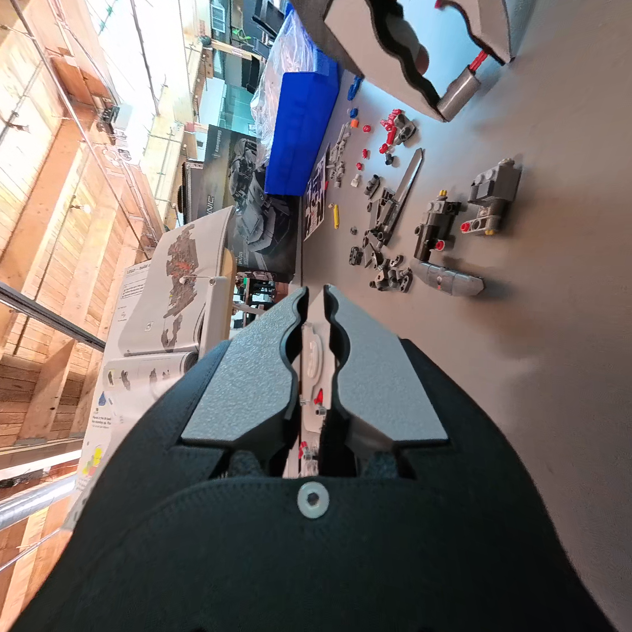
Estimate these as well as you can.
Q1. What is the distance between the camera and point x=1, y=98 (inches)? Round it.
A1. 109 inches

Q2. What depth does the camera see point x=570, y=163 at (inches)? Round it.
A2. 5 inches

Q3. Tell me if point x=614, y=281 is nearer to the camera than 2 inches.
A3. no

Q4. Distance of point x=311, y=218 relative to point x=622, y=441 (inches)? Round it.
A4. 23 inches

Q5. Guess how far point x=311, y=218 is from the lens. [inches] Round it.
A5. 23 inches

